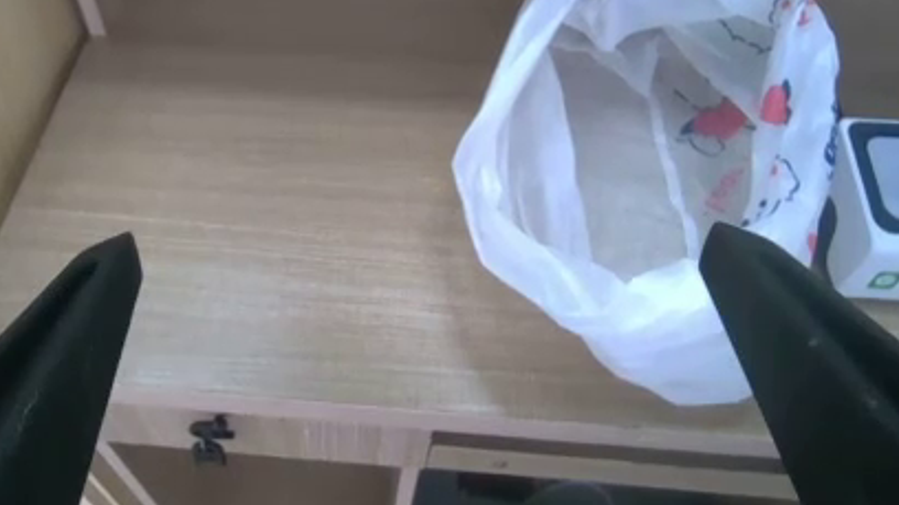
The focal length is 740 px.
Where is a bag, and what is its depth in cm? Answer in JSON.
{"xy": [651, 129], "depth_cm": 57.5}
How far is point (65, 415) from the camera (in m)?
0.097
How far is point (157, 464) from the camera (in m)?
0.795
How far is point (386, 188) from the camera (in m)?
0.545
